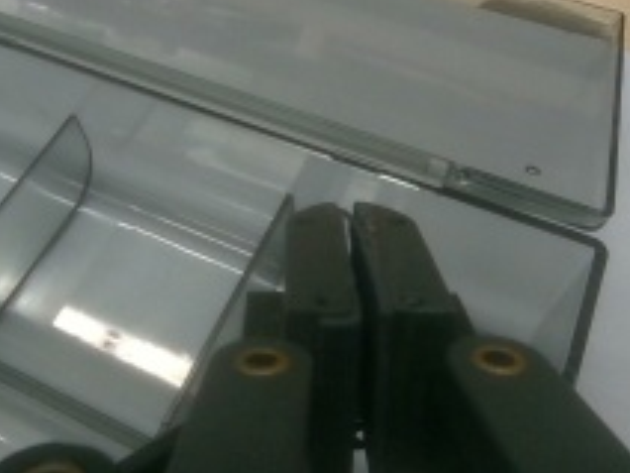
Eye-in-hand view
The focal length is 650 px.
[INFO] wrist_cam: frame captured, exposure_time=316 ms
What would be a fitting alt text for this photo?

A dark robot gripper hovers over an open, clear plastic box with compartments.

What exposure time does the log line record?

316 ms

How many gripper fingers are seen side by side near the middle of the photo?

There are two gripper fingers.

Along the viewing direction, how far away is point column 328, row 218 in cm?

11.3 centimeters.

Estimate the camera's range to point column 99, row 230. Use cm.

16.5 centimeters.

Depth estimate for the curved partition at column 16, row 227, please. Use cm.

14.9 centimeters.

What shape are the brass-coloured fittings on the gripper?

Round, like rings

